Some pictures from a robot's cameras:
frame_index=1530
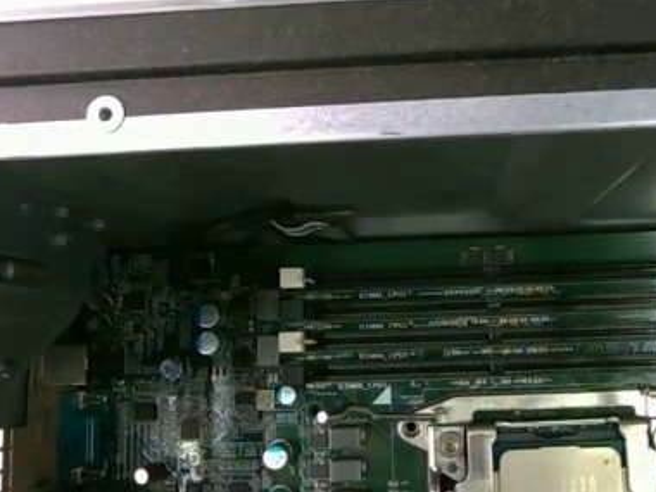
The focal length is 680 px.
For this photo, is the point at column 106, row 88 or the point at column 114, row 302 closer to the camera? Pretty sure it's the point at column 106, row 88.
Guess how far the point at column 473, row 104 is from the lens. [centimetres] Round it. The depth is 9 cm.
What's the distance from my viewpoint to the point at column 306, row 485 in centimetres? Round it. Depth: 23 cm.
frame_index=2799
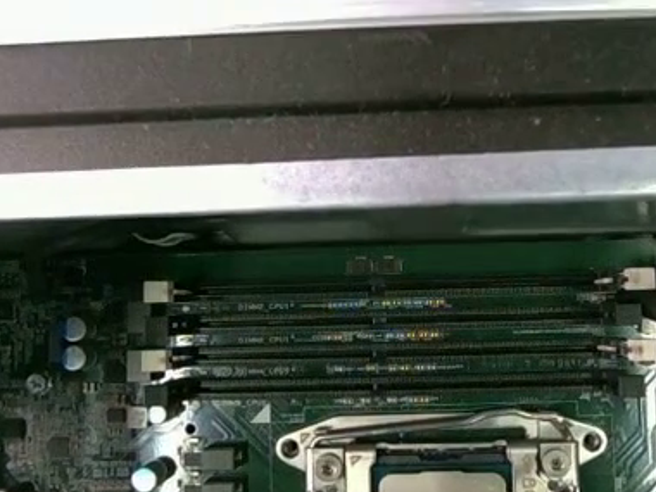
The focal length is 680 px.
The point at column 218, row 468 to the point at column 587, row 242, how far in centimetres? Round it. Roughly 13 cm in a straight line.
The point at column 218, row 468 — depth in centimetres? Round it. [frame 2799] Roughly 21 cm.
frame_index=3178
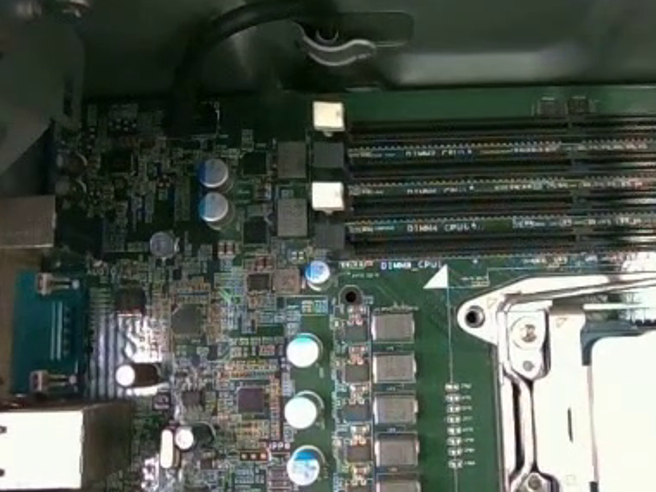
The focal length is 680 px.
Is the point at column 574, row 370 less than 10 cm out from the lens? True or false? False.
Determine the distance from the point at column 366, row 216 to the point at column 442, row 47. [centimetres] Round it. About 5 cm.
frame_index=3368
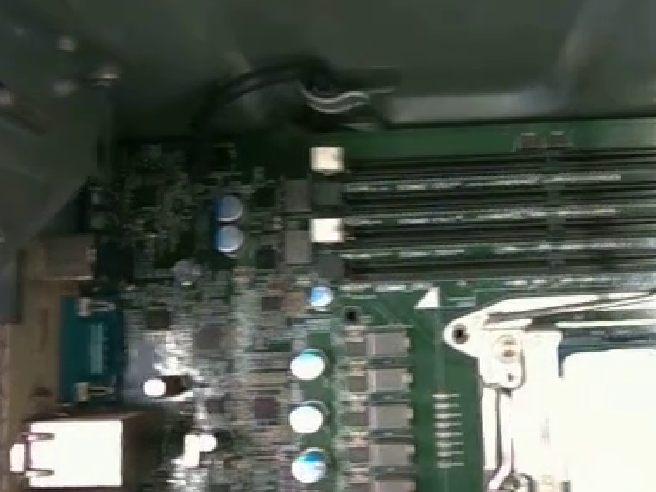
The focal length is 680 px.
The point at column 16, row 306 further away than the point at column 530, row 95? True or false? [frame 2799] True.
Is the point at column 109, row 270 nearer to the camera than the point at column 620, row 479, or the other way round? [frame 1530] I'd say the point at column 620, row 479.
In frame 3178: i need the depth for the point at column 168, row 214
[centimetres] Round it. Depth: 19 cm.
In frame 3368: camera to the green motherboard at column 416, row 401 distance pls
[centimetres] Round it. Depth: 20 cm.
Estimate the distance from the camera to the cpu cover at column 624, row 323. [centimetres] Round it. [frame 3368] About 19 cm from the camera.
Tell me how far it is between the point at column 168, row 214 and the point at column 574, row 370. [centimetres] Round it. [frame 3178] Roughly 11 cm in a straight line.
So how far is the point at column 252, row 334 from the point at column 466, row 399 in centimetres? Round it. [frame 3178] Around 6 cm.
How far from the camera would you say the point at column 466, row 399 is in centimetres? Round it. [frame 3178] The camera is 17 cm from the point at column 466, row 399.
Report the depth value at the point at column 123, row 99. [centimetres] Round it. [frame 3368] Looks like 18 cm.
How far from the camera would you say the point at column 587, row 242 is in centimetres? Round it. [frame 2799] 21 cm from the camera.
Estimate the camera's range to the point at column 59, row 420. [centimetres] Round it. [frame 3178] About 15 cm from the camera.
